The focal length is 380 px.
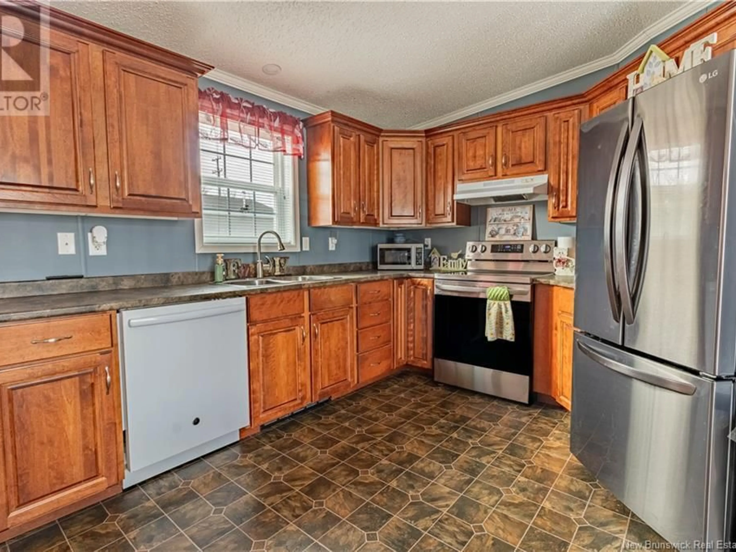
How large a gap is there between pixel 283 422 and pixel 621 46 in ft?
11.3

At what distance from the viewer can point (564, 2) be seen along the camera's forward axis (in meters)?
2.11

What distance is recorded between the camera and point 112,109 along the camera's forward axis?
194 centimetres

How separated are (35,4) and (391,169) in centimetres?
259

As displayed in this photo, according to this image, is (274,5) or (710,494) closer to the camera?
(710,494)

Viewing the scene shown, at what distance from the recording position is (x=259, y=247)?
114 inches

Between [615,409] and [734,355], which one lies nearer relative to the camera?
[734,355]

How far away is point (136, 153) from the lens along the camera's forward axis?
6.67ft

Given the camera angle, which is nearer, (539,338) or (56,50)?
(56,50)

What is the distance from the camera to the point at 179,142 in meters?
2.20

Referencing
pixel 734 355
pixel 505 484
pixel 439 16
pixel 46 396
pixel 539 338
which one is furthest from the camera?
pixel 539 338

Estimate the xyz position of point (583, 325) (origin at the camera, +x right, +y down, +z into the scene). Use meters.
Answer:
(1.06, 0.25, 1.88)

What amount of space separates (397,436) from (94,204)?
210 cm

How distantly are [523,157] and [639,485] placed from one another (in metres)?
2.37

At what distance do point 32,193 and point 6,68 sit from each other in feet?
1.72

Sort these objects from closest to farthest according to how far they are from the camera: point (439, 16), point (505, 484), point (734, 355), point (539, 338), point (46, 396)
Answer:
point (734, 355)
point (46, 396)
point (505, 484)
point (439, 16)
point (539, 338)

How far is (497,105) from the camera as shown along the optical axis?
11.5 ft

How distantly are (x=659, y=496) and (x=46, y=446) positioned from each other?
7.99 feet

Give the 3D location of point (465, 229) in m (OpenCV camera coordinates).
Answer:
(0.96, -0.45, 3.75)

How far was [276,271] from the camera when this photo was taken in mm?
3103

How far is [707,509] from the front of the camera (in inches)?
50.5

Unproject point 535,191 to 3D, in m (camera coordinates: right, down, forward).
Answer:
(1.29, -0.65, 2.94)

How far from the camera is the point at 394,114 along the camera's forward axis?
3798mm
